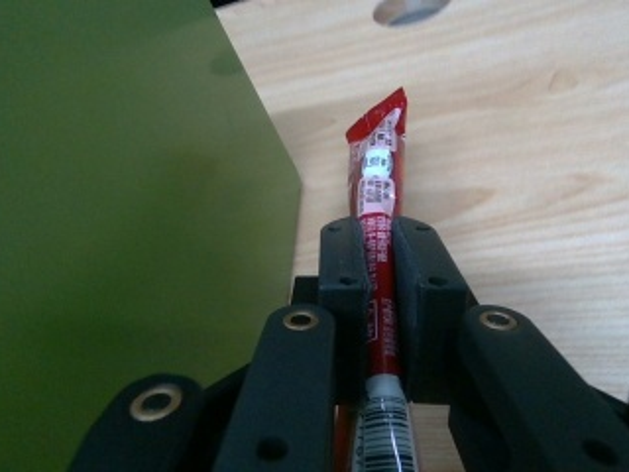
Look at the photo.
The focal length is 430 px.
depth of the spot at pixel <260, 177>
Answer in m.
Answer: 0.154m
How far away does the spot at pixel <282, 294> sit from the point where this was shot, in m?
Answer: 0.157m
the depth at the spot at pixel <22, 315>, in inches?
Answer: 2.6in
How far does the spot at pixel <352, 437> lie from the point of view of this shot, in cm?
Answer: 7.7cm
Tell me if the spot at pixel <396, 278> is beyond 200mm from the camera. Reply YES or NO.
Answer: NO
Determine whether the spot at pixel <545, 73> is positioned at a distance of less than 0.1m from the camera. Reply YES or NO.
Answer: NO
